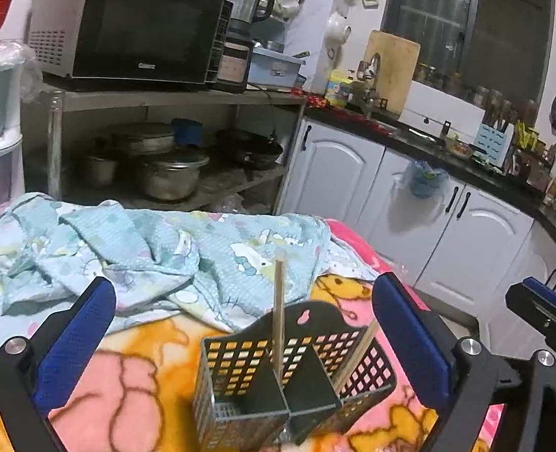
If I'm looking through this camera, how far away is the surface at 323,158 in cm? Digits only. 149.9
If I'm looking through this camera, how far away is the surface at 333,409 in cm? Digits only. 24.7
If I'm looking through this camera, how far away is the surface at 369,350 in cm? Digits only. 30.4
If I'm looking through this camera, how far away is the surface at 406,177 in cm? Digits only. 133.1
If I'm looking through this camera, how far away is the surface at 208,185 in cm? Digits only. 113.2
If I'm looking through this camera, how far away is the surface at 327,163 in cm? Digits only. 149.9
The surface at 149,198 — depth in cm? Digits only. 90.6
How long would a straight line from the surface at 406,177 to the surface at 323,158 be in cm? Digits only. 41.4
